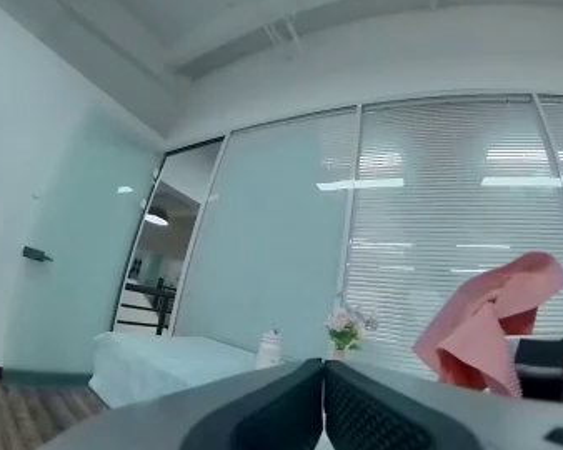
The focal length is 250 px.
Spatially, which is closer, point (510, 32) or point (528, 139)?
point (528, 139)

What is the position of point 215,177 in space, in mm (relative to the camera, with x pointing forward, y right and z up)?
(1941, -511, 366)

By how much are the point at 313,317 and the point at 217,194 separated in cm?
115.4

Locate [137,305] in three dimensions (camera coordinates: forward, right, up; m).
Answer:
(2.618, -1.633, -0.879)

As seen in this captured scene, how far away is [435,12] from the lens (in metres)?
1.483

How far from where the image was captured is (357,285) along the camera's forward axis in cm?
111.4

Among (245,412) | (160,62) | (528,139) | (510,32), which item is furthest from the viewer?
(160,62)

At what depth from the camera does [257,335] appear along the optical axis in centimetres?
130.0

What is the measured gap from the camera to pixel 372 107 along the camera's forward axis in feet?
4.760

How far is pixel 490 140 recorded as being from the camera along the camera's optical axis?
0.999m

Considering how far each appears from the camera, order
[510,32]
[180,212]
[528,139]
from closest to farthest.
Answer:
[528,139], [510,32], [180,212]

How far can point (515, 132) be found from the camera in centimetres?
93.6

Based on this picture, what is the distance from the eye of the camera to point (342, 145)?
4.769ft

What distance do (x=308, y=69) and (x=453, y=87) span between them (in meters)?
1.159

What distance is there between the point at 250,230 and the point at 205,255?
1.278 ft

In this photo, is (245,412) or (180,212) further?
(180,212)

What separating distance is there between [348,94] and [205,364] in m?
1.754

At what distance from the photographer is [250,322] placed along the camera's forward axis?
1349 millimetres

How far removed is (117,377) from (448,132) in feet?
6.307

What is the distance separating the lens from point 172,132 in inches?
103.86

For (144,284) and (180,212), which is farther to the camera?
(180,212)

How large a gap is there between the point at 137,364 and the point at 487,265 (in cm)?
142.6

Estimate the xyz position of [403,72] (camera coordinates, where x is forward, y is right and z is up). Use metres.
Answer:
(1.420, 0.785, 1.044)
